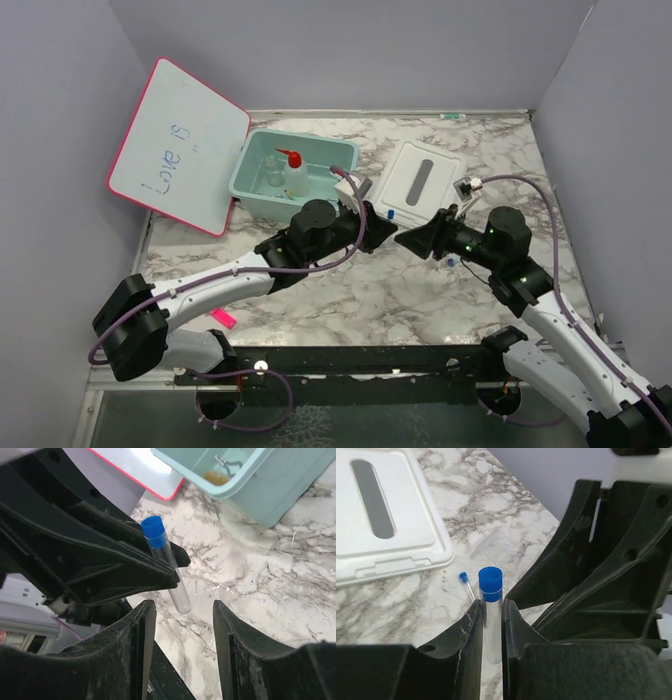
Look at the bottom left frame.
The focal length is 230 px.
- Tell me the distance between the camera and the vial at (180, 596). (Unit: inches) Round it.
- 7 inches
